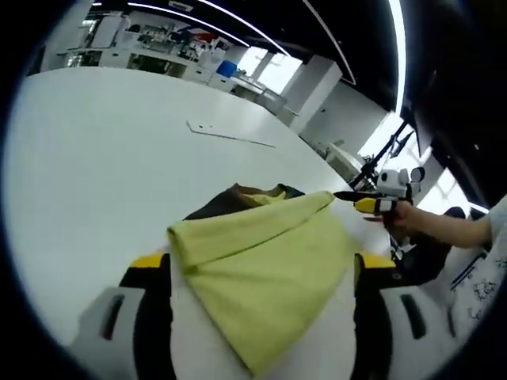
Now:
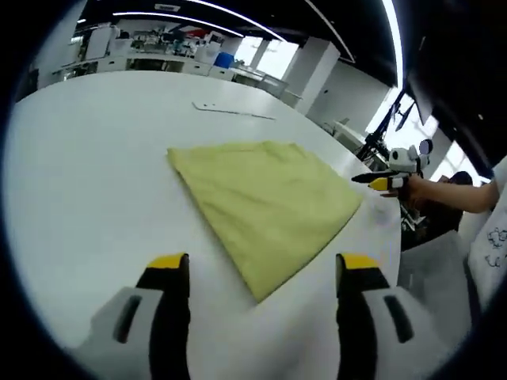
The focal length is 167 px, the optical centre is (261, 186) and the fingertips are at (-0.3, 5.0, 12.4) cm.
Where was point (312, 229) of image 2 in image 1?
[304, 299]
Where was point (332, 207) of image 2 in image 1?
[324, 274]
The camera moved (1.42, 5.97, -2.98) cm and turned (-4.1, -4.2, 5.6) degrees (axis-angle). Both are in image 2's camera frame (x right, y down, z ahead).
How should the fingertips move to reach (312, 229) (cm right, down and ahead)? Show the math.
Match in image 1: (304, 299)
Lens distortion: too large to triangulate
Depth by eye ≈ 21.1 cm
Right of the camera ≈ 6.9 cm
Down from the camera ≈ 5.9 cm
From the fingertips = (right, down, depth) - fingertips = (6.9, 5.9, 21.1) - (-0.3, 5.0, 12.4) = (7.2, 0.9, 8.7) cm
Between the fingers? no
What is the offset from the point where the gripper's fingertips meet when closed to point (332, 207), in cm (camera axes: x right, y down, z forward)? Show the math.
Match in image 1: (324, 274)
Lens distortion: too large to triangulate
Depth by eye ≈ 27.5 cm
Right of the camera ≈ 12.6 cm
Down from the camera ≈ 3.8 cm
From the fingertips = (right, down, depth) - fingertips = (12.6, 3.8, 27.5) - (-0.3, 5.0, 12.4) = (12.9, -1.2, 15.1) cm
Between the fingers? no
